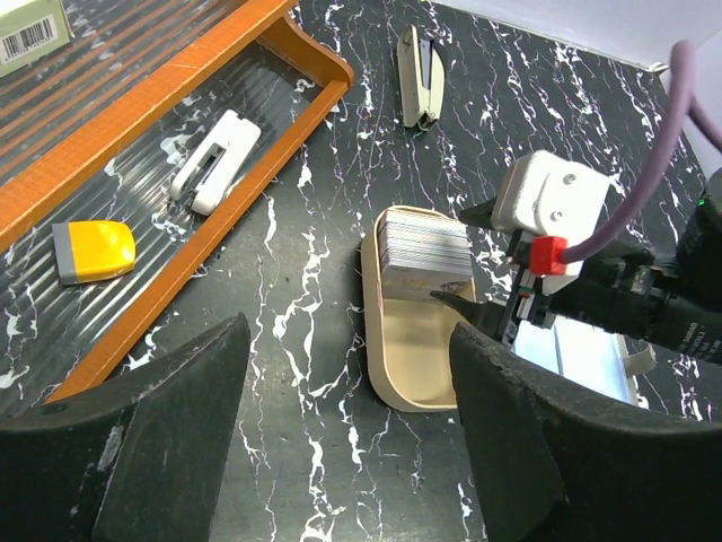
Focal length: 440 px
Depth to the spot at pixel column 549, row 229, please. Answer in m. 0.214 m
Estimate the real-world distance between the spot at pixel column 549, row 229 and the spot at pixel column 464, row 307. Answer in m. 0.124 m
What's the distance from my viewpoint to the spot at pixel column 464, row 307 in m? 0.328 m
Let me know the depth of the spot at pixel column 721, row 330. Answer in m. 0.239 m
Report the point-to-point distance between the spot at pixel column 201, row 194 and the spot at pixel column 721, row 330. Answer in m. 0.366 m
